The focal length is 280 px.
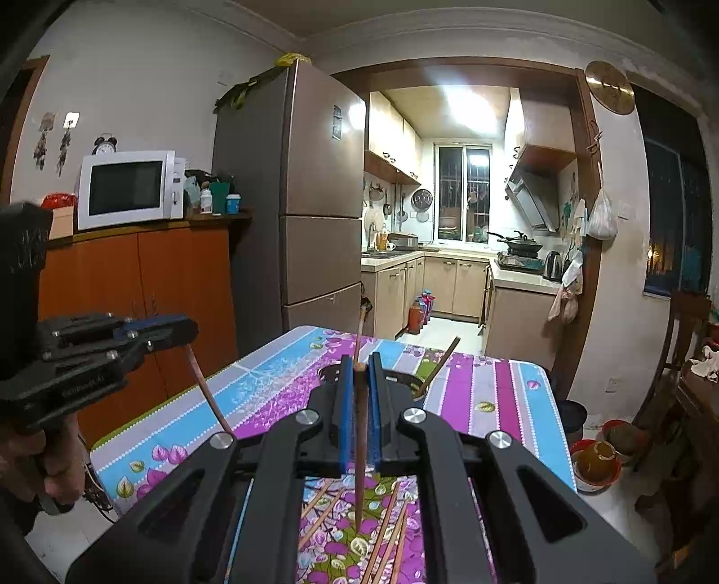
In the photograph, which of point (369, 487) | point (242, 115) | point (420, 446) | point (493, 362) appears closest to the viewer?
point (420, 446)

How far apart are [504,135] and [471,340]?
2426 millimetres

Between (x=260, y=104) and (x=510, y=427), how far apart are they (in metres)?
1.410

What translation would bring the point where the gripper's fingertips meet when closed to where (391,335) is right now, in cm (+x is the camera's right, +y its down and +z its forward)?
(27.1, 30.3, 228.1)

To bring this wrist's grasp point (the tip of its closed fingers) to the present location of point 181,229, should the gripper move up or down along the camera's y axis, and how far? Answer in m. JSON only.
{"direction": "up", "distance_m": 0.280}

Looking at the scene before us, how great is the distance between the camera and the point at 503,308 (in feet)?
5.086

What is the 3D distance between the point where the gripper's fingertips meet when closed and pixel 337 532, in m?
0.278

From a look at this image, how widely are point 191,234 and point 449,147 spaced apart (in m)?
3.449

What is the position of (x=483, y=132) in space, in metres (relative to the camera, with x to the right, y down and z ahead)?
(1.486, -1.989, 2.663)

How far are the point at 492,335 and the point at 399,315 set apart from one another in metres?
1.036

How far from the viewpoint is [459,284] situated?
120.02 inches

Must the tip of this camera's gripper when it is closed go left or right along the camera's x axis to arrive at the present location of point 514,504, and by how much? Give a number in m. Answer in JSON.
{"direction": "right", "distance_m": 0.031}

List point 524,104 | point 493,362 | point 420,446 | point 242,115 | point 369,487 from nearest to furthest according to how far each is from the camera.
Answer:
1. point 420,446
2. point 369,487
3. point 493,362
4. point 242,115
5. point 524,104

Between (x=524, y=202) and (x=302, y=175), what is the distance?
225.7 centimetres

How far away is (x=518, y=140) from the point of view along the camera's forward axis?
148.9 centimetres

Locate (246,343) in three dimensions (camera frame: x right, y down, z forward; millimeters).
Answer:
(-555, 224, 1244)

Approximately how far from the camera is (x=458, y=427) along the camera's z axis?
440mm

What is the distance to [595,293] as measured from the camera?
104.4cm

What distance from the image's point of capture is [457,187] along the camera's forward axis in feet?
10.877

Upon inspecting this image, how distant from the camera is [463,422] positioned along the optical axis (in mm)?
453

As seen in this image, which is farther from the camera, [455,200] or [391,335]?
[455,200]

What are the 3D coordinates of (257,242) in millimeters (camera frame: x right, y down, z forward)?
(-427, -228, 1075)

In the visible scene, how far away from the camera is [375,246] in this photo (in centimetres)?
311.5

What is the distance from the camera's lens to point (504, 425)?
43.0cm

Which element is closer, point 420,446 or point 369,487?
point 420,446

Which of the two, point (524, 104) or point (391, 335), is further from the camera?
point (391, 335)

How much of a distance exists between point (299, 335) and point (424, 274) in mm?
2582
